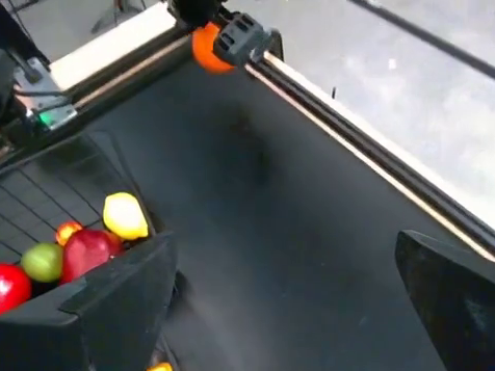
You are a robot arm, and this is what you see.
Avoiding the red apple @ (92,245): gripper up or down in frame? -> up
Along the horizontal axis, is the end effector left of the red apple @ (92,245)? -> nope
